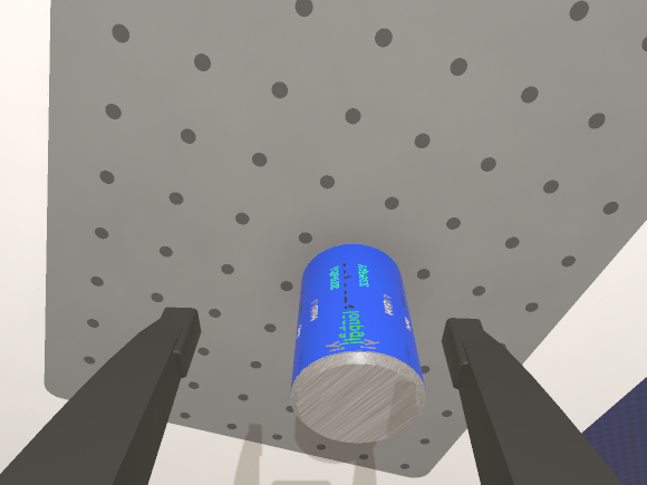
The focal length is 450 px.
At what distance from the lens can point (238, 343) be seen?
14.71 inches

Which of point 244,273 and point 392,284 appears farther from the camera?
point 244,273

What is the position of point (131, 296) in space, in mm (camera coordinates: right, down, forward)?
(-149, 41, 348)

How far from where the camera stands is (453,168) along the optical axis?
0.29m

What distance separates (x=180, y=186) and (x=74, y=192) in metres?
0.07

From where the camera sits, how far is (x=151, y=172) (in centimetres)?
29.2

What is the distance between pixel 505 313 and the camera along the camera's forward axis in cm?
35.1

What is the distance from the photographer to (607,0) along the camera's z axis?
0.24 m

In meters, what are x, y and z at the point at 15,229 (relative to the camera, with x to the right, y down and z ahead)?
(-0.219, -0.010, 0.319)

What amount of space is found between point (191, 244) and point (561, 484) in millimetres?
272

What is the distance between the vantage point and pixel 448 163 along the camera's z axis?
0.28 metres

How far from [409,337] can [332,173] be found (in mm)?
112

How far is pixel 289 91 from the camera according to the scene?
26.3 cm

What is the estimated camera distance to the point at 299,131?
10.85 inches

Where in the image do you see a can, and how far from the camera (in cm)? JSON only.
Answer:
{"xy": [355, 348], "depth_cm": 23.0}

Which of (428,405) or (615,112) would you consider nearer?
(615,112)

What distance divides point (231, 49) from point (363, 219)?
0.435 feet

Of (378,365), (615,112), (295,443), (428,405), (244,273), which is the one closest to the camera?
(378,365)
